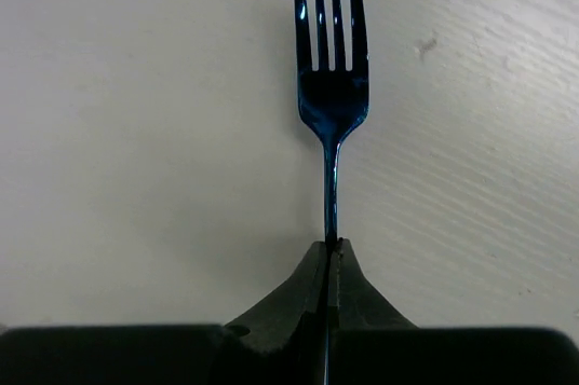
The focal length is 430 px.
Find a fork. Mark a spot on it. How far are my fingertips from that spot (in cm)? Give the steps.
Where the fingertips would meet: pixel (332, 251), depth: about 14.9 cm
Fork: pixel (332, 95), depth: about 14.2 cm
Ahead = object depth - fingertip depth = 14.2 - 14.9 = -0.7 cm
Right of the fingertips: about 0.0 cm
Down from the fingertips: about -5.3 cm
Distance = sqrt(ahead^2 + right^2 + down^2) = sqrt((-0.7)^2 + 0.0^2 + (-5.3)^2) = 5.3 cm
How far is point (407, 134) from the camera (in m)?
0.170
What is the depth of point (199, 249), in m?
0.184
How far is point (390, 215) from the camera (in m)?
0.175
